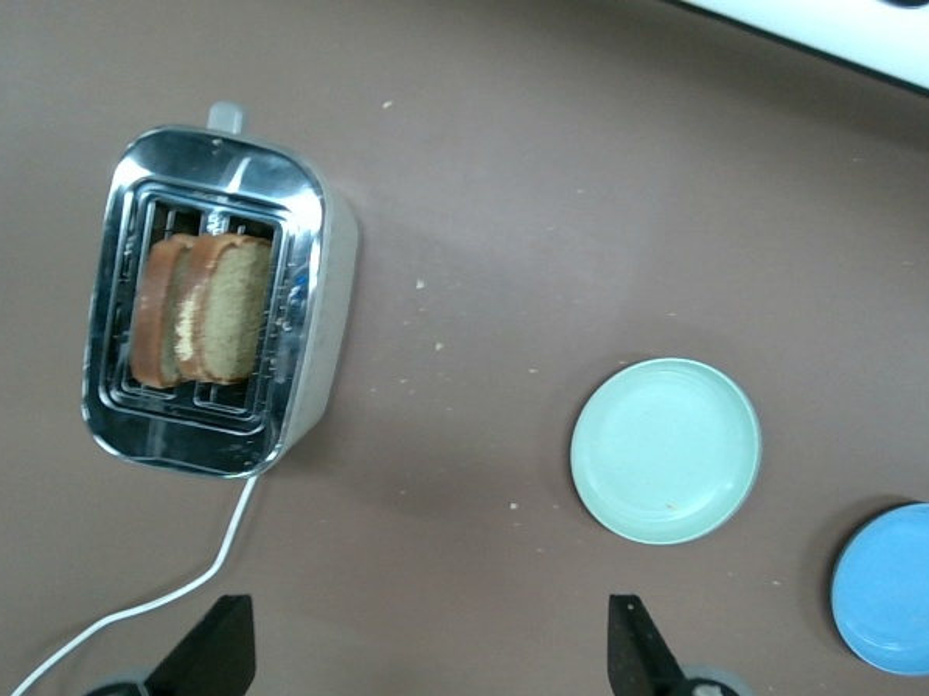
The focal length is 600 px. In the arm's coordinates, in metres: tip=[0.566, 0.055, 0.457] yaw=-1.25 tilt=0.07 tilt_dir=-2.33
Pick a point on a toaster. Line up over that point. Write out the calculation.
Toaster: pixel (184, 179)
Where the gripper would land: (447, 374)
Error right in the image ≈ -0.176 m
Error up in the image ≈ 0.167 m
Image right, in the arm's axes = (cos(yaw), sin(yaw)) = (cos(-1.25), sin(-1.25)) = (0.315, -0.949)
Image up, in the arm's axes = (-sin(yaw), cos(yaw)) = (0.949, 0.315)
Move = error right * image right + error up * image up = -0.176 * (0.315, -0.949) + 0.167 * (0.949, 0.315) = (0.103, 0.220) m
Goal = tip + move = (0.566, 0.055) + (0.103, 0.220) = (0.669, 0.275) m
Distance to move = sqrt(0.103^2 + 0.220^2) = 0.243 m
Lined up already (within 0.02 m)? 0.243 >= 0.02, so no
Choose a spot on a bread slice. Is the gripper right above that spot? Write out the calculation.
Bread slice: pixel (222, 294)
Where the gripper would land: (447, 374)
Error right in the image ≈ -0.148 m
Error up in the image ≈ 0.087 m
Image right, in the arm's axes = (cos(yaw), sin(yaw)) = (cos(-1.25), sin(-1.25)) = (0.315, -0.949)
Image up, in the arm's axes = (-sin(yaw), cos(yaw)) = (0.949, 0.315)
Move = error right * image right + error up * image up = -0.148 * (0.315, -0.949) + 0.087 * (0.949, 0.315) = (0.036, 0.168) m
Goal = tip + move = (0.566, 0.055) + (0.036, 0.168) = (0.602, 0.223) m
Distance to move = sqrt(0.036^2 + 0.168^2) = 0.172 m
Lined up (within 0.02 m)? 0.172 >= 0.02, so no
